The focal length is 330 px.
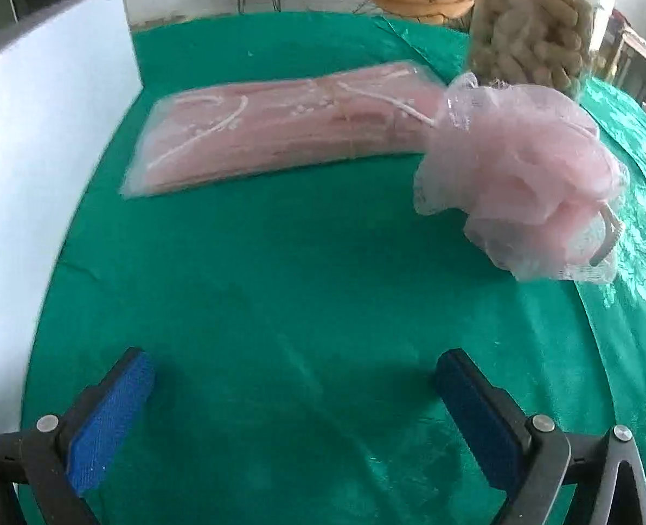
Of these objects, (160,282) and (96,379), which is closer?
(96,379)

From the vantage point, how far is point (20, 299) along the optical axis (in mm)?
96

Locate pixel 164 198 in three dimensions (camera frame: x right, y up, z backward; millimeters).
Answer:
(-79, 32, -152)

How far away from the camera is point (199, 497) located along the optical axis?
3.21 inches

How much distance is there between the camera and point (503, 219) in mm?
117

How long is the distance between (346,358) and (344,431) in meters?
0.026

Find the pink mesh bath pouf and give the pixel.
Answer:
[528,175]

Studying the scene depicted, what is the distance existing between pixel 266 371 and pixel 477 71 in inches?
10.29

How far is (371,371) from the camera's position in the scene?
0.368 feet

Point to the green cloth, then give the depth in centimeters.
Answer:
(289, 273), 13.3 centimeters

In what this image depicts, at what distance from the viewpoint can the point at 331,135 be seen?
0.563ft

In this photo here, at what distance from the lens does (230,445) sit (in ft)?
0.306

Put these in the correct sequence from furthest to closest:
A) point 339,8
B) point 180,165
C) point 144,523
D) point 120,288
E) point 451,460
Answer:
1. point 339,8
2. point 180,165
3. point 120,288
4. point 451,460
5. point 144,523

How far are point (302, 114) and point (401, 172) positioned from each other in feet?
0.218

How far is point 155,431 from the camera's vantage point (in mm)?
92

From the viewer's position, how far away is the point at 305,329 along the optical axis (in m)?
0.120

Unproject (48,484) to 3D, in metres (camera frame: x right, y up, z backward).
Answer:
(-0.051, -0.044, -0.037)

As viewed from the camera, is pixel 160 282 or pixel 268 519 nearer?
pixel 268 519

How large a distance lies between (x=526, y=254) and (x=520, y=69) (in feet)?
0.547
